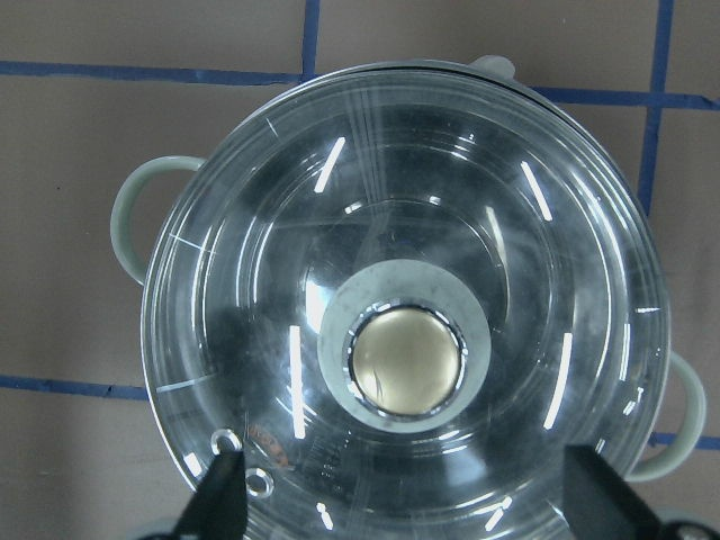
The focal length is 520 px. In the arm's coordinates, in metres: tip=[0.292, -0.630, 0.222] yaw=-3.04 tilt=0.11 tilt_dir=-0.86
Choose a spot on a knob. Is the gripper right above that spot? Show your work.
Knob: at (404, 358)
Spot straight below the gripper: (400, 428)
Error right in the image ≈ 0.003 m
Error up in the image ≈ 0.026 m
Image right, in the arm's axes = (cos(yaw), sin(yaw)) = (cos(-3.04), sin(-3.04)) = (-0.995, -0.101)
Image up, in the arm's axes = (-sin(yaw), cos(yaw)) = (0.101, -0.995)
Move = error right × image right + error up × image up = 0.003 × (-0.995, -0.101) + 0.026 × (0.101, -0.995) = (0.000, -0.026) m
Target = tip + move = (0.292, -0.630) + (0.000, -0.026) = (0.292, -0.656) m
Distance to move = √(0.000² + (-0.026)²) = 0.026 m
Lined up (within 0.02 m)? 0.026 ≥ 0.02, so no
